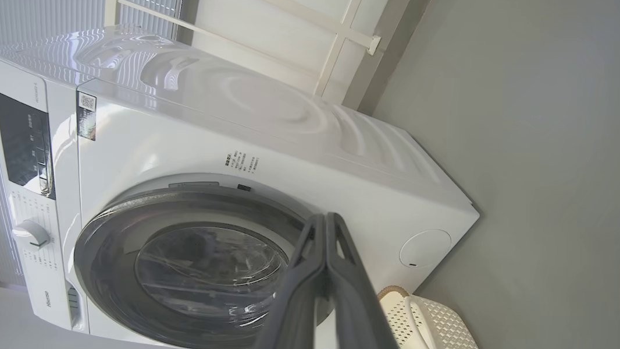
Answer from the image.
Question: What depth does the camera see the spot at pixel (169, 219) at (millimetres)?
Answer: 423 mm

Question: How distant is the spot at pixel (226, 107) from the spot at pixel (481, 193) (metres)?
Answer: 0.49 m

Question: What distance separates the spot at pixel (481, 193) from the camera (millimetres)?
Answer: 541 mm

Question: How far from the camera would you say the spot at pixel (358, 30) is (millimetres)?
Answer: 1011 mm

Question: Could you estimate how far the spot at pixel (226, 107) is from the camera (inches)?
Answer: 17 in

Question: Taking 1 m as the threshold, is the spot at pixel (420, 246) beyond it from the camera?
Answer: no

